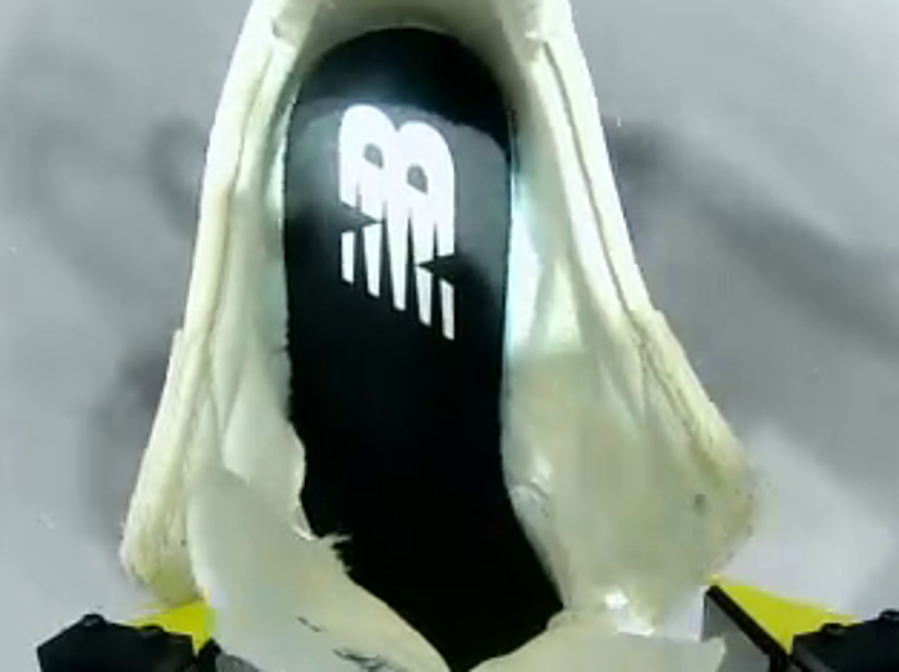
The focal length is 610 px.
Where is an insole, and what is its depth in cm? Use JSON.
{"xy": [400, 127], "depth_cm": 14.2}
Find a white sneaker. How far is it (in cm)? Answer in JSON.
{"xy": [443, 466], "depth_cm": 16.0}
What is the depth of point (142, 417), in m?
0.178
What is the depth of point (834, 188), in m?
0.220
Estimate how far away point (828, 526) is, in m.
0.244
